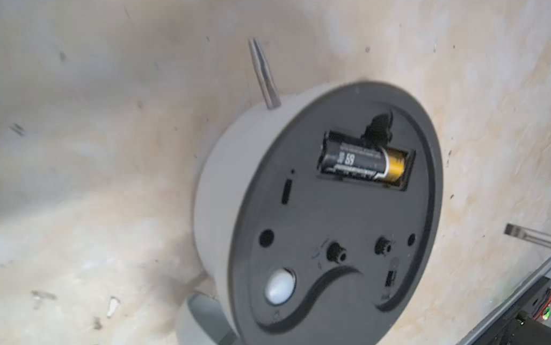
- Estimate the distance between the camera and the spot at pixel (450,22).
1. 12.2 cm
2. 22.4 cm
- 2
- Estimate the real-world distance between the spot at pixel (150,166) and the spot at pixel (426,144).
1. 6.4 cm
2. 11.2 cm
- 2
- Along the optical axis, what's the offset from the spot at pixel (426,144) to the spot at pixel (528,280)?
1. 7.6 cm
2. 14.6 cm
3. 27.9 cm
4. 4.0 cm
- 3
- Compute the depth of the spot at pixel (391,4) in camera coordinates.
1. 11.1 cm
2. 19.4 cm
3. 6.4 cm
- 2
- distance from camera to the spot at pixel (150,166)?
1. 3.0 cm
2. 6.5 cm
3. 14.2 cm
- 3
